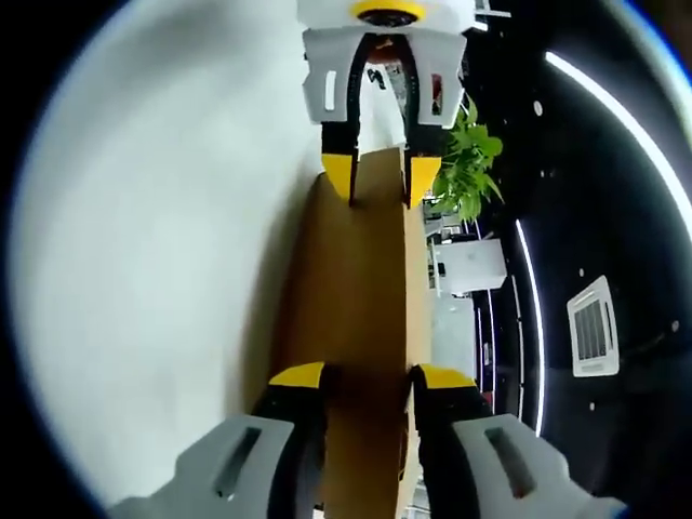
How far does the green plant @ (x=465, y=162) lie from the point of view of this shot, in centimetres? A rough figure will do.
53 centimetres.
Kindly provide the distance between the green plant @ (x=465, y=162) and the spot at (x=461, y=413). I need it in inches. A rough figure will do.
It's about 24 inches.
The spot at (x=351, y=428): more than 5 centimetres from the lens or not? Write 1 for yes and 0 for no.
1
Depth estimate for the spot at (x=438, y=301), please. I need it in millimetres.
Somewhere near 1016 millimetres.
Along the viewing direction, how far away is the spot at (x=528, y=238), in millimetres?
The depth is 3247 millimetres.
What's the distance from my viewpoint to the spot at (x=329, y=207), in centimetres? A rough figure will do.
It's about 19 centimetres away.
